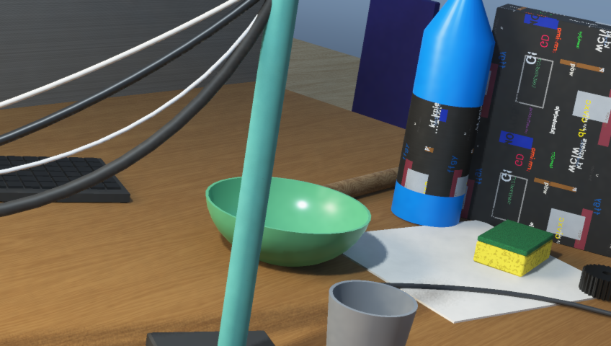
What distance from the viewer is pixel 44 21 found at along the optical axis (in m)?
1.714

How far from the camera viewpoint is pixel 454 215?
149.5 centimetres

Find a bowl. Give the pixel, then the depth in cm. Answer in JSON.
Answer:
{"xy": [295, 215], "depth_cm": 138.4}

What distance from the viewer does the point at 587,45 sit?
4.724 ft

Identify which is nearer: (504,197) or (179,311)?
(179,311)

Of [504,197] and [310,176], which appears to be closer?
[504,197]

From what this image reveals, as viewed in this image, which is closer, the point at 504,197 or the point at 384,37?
the point at 504,197

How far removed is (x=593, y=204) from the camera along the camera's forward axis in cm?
147.8

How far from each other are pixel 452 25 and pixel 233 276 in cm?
57.1

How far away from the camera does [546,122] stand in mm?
1478

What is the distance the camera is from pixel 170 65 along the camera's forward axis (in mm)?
1945

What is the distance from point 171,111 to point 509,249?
0.672 metres

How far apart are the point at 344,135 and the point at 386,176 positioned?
10.66 inches

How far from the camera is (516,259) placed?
1357 mm

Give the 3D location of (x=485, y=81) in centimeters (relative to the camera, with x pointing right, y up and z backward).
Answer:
(21.9, 11.2, -145.5)

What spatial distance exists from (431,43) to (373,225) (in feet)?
0.760

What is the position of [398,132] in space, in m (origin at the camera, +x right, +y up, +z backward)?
(0.149, 0.066, -1.932)

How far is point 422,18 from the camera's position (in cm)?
421.2
